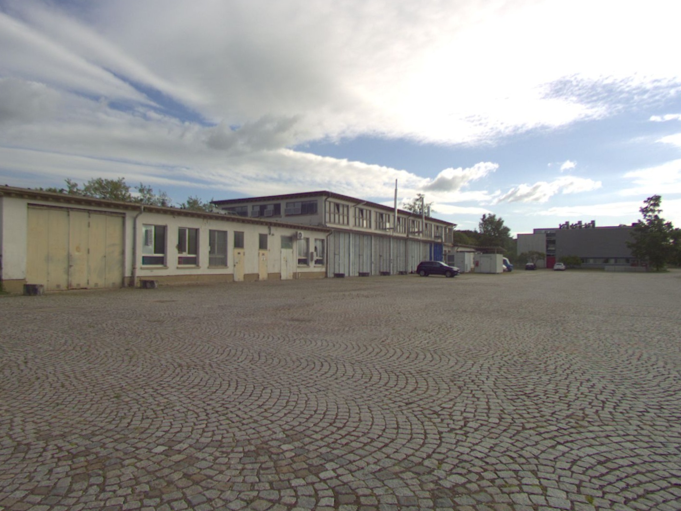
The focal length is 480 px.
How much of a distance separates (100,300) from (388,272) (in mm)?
35143

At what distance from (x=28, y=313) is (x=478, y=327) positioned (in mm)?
10870

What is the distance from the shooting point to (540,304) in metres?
17.7

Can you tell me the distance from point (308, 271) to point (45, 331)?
29802 mm

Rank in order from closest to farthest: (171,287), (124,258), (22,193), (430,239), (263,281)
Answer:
1. (22,193)
2. (124,258)
3. (171,287)
4. (263,281)
5. (430,239)

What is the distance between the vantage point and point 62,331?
8954 mm

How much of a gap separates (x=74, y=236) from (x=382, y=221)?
3626 centimetres

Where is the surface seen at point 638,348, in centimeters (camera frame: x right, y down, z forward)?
(474, 143, 813)

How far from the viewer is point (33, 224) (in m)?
19.3

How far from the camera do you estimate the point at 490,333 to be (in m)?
9.13

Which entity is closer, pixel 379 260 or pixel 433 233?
pixel 379 260

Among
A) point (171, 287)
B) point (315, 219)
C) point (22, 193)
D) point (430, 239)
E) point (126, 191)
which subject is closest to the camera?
point (22, 193)

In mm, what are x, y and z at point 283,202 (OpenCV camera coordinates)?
(-5190, -4719, 43177)

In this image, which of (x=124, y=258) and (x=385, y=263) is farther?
(x=385, y=263)

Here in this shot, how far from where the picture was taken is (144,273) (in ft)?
79.2

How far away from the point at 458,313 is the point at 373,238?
36889 millimetres

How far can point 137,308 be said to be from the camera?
13881 mm

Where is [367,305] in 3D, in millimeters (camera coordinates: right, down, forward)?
(834, 1537, 15141)

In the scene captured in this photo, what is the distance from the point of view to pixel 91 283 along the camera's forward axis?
2165 centimetres

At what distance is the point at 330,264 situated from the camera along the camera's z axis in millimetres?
42545

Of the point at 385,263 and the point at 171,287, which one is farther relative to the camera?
the point at 385,263

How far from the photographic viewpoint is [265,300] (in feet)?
58.9

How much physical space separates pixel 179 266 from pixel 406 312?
17.1m
